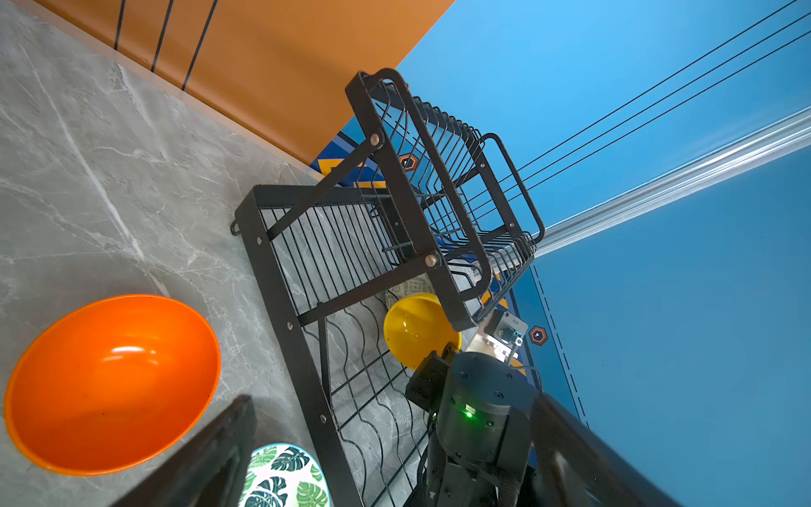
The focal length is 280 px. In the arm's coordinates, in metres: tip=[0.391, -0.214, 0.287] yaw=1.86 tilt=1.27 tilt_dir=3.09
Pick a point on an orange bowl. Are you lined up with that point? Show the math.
Orange bowl: at (114, 381)
Going straight down, the gripper lands at: (165, 451)
Gap right in the picture ~ -0.056 m
Gap up in the picture ~ 0.042 m
Picture right, in the arm's axes = (cos(yaw), sin(yaw)) = (cos(1.86), sin(1.86)) = (-0.285, 0.958)
Picture up, in the arm's axes = (-sin(yaw), cos(yaw)) = (-0.958, -0.285)
Move = gap right * picture right + gap up * picture up = -0.056 * (-0.285, 0.958) + 0.042 * (-0.958, -0.285) = (-0.024, -0.066) m
New position = tip + move = (0.391, -0.214) + (-0.024, -0.066) = (0.367, -0.280) m
Length of the move = sqrt((-0.024)**2 + (-0.066)**2) = 0.070 m
Lined up (within 0.02 m)? 0.070 >= 0.02, so no
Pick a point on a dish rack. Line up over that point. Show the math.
Dish rack: at (336, 243)
Going straight down, the gripper lands at: (165, 451)
Gap right in the picture ~ 0.128 m
Gap up in the picture ~ 0.279 m
Picture right, in the arm's axes = (cos(yaw), sin(yaw)) = (cos(1.86), sin(1.86)) = (-0.285, 0.958)
Picture up, in the arm's axes = (-sin(yaw), cos(yaw)) = (-0.958, -0.285)
Move = gap right * picture right + gap up * picture up = 0.128 * (-0.285, 0.958) + 0.279 * (-0.958, -0.285) = (-0.304, 0.043) m
New position = tip + move = (0.391, -0.214) + (-0.304, 0.043) = (0.087, -0.171) m
Length of the move = sqrt((-0.304)**2 + 0.043**2) = 0.307 m
Lined up before moving (within 0.02 m)? 0.307 >= 0.02, so no
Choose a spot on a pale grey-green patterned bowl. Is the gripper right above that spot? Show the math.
Pale grey-green patterned bowl: at (285, 481)
Going straight down, the gripper lands at: (165, 451)
Gap right in the picture ~ 0.104 m
Gap up in the picture ~ -0.018 m
Picture right, in the arm's axes = (cos(yaw), sin(yaw)) = (cos(1.86), sin(1.86)) = (-0.285, 0.958)
Picture up, in the arm's axes = (-sin(yaw), cos(yaw)) = (-0.958, -0.285)
Move = gap right * picture right + gap up * picture up = 0.104 * (-0.285, 0.958) + (-0.018) * (-0.958, -0.285) = (-0.012, 0.105) m
New position = tip + move = (0.391, -0.214) + (-0.012, 0.105) = (0.379, -0.109) m
Length of the move = sqrt((-0.012)**2 + 0.105**2) = 0.106 m
Lined up (within 0.02 m)? 0.106 >= 0.02, so no
